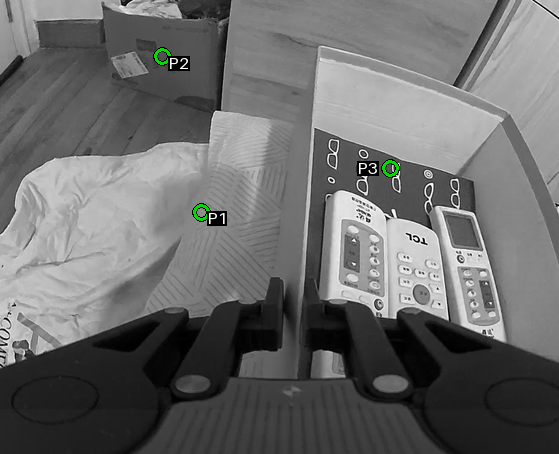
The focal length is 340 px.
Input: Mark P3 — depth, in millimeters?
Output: approximately 313 millimeters
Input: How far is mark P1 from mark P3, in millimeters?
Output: approximately 183 millimeters
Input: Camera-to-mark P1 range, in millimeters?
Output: approximately 280 millimeters
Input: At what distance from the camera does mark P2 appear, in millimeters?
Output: approximately 712 millimeters
